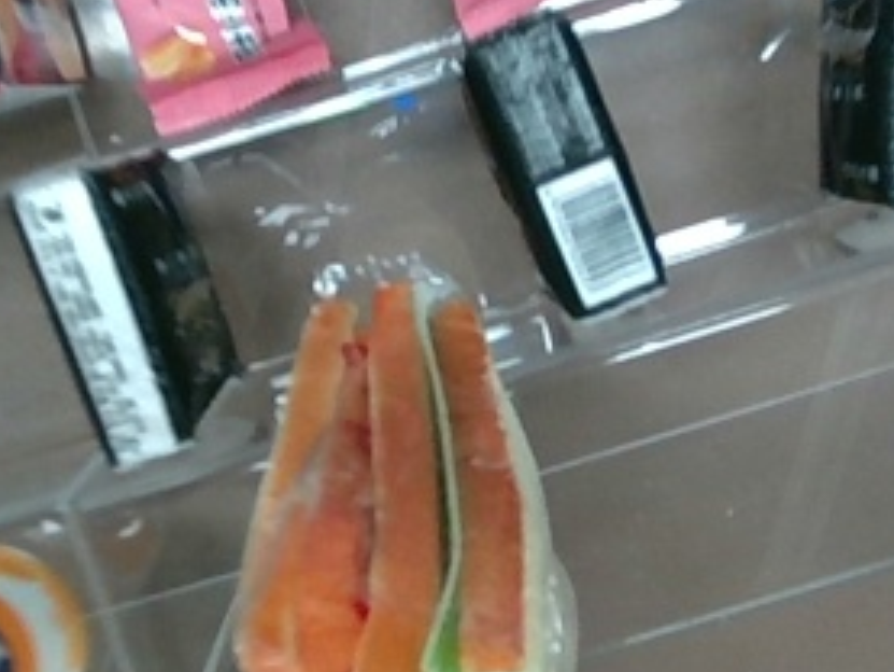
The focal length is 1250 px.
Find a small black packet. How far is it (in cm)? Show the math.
Location: (563, 169)
Edges: (507, 31), (616, 304)
Size in pixels = √((616 − 507)² + (304 − 31)²) = 294 px
True size ≈ 7.1 cm
Distance from the camera = focal length × true size ÷ size in pixels = 1250 × 7.1 ÷ 294 = 30.2 cm
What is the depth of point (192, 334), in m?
0.33
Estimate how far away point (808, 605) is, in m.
0.47
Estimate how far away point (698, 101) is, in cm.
43.9
